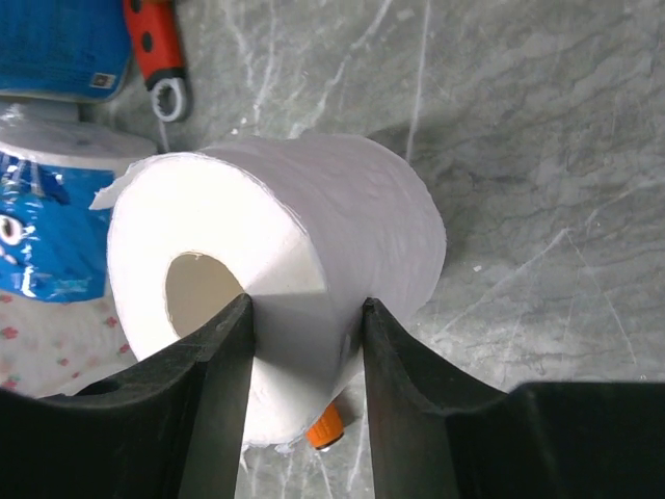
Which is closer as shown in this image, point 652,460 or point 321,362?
point 652,460

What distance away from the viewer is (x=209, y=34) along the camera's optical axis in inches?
11.72

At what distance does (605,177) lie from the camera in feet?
0.66

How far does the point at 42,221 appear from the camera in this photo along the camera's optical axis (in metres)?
0.27

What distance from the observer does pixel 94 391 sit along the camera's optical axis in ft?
0.23

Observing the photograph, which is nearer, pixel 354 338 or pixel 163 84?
pixel 354 338

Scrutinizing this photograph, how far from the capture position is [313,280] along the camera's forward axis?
0.13 meters

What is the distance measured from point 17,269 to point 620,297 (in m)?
0.34

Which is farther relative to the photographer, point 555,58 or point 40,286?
point 40,286

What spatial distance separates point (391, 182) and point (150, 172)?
93mm

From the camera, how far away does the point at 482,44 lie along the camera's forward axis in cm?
21.5

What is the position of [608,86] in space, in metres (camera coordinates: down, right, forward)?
(-0.070, 0.119, 0.193)

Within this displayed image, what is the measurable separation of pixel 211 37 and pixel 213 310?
0.21 meters

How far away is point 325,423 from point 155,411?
240 millimetres

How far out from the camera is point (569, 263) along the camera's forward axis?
8.45 inches

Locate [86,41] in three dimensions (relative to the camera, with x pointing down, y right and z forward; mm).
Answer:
(-143, -169, 304)

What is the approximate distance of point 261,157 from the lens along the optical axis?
0.463 feet

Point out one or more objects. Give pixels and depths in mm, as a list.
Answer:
- white paper towel roll (336, 230): 137 mm
